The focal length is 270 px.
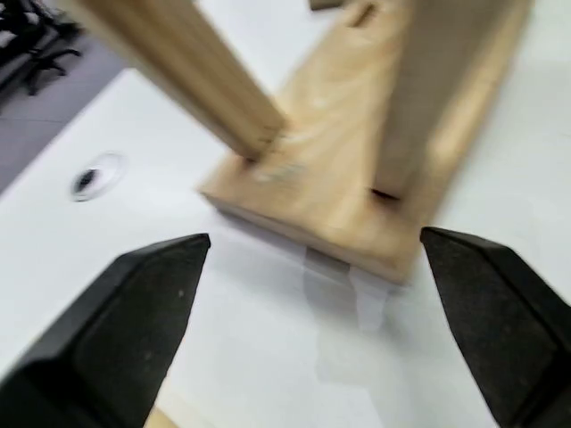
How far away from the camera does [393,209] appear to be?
14.2 centimetres

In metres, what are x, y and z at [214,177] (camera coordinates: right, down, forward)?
(-0.058, -0.038, 0.197)

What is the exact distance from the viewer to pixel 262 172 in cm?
18.3

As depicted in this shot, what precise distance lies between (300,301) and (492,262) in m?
0.11

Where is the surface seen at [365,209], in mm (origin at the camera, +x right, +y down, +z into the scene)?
(39, -11, 146)

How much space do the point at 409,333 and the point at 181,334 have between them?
0.358ft

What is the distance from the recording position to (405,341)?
0.13 meters

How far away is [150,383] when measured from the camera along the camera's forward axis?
0.06 meters

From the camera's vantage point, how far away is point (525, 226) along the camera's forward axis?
14.5cm

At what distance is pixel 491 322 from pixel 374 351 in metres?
0.08

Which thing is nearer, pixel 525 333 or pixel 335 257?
pixel 525 333

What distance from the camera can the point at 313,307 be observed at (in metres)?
0.16

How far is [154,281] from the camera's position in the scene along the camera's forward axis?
0.216 feet

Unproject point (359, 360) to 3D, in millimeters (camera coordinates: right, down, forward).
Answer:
(33, 66, 136)

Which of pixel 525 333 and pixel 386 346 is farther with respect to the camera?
pixel 386 346

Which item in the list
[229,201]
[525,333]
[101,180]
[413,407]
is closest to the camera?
[525,333]

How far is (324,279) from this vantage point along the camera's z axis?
0.530 feet

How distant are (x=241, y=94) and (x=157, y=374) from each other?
0.490 feet

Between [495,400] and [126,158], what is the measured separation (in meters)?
0.34

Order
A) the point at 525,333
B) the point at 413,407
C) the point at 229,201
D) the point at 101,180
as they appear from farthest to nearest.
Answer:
the point at 101,180 → the point at 229,201 → the point at 413,407 → the point at 525,333

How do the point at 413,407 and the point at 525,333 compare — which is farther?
the point at 413,407

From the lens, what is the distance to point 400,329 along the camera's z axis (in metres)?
0.14

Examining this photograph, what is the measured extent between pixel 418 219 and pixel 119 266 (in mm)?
129
